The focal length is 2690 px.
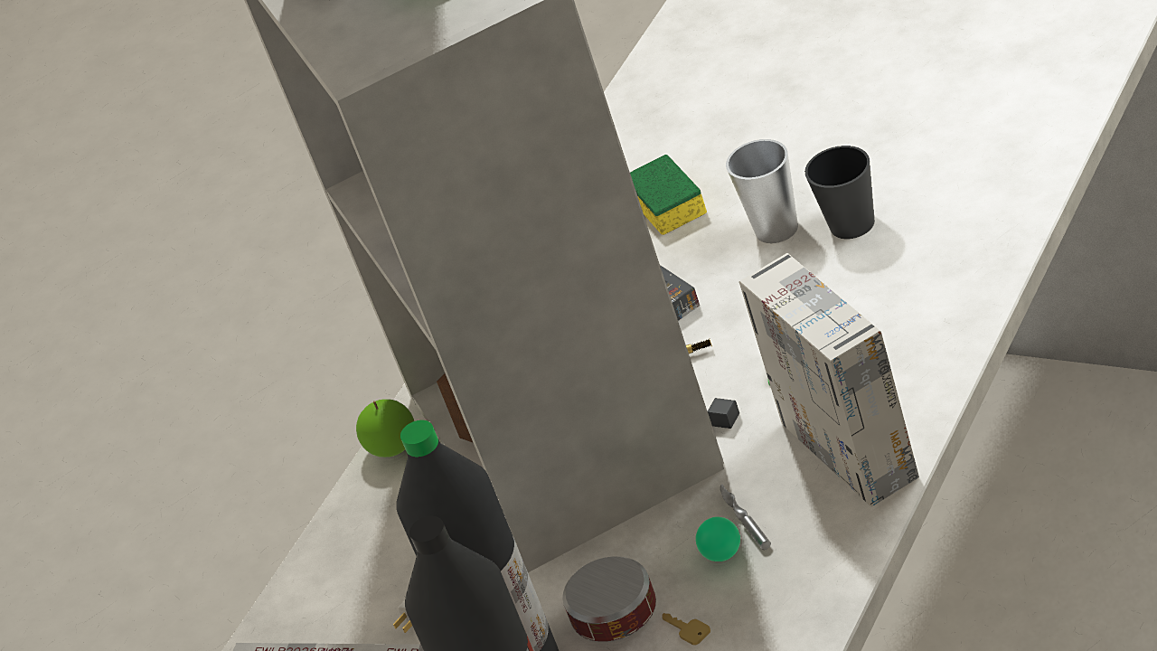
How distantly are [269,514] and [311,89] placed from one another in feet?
5.738

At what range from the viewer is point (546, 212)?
7.951 feet

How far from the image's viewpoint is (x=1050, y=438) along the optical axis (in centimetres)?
393.8

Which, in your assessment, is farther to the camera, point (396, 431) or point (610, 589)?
point (396, 431)

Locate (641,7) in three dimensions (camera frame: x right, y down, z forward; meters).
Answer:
(0.119, -0.601, 5.085)

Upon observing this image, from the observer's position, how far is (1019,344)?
4072mm

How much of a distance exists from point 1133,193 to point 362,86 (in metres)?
1.766

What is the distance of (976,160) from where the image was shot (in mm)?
2935

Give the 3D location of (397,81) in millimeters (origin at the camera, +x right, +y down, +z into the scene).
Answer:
(-154, -207, 2288)

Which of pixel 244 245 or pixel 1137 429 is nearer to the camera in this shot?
pixel 1137 429

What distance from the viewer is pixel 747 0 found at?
129.43 inches

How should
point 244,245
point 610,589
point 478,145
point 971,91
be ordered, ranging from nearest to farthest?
1. point 478,145
2. point 610,589
3. point 971,91
4. point 244,245

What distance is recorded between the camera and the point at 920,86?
10.049 ft

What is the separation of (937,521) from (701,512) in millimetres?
1302

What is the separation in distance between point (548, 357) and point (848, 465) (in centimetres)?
31.2

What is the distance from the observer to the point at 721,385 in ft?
9.088

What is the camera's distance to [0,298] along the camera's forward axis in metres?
4.930
